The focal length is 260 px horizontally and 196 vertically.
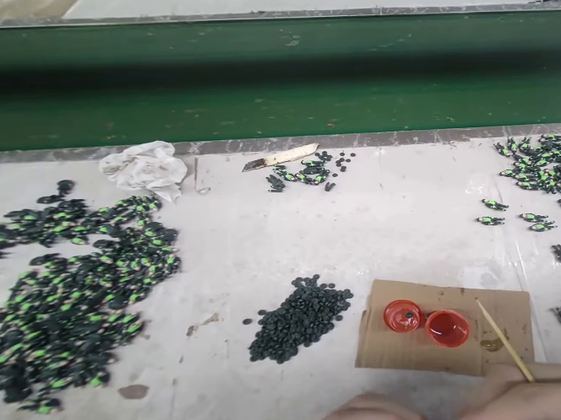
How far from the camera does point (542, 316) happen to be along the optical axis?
0.621ft

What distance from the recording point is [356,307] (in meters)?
0.264

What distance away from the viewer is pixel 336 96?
41.6 cm

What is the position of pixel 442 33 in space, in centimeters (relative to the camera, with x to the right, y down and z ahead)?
(28.8, -44.8, 41.5)

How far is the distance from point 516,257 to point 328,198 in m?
0.239

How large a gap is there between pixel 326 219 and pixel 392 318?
15.7 cm

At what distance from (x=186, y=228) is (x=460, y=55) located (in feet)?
1.873

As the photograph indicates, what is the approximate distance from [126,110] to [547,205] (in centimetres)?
64.3

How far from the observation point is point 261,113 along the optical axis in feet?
1.438

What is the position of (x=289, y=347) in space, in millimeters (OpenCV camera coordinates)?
(10, 174, 270)

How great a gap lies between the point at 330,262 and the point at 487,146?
290 mm

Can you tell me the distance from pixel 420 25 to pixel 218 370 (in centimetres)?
76.2

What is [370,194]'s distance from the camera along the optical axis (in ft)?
1.029

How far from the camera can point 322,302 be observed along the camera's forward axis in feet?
0.900

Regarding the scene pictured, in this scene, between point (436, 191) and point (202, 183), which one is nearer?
point (436, 191)

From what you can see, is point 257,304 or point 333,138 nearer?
point 257,304

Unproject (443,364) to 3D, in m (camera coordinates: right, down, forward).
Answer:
(0.143, 0.191, 0.210)

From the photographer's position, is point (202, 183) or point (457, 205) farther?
point (202, 183)

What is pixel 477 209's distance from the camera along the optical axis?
10.07 inches

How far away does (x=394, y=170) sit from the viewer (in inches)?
12.53

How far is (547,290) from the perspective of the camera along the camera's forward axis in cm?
19.6
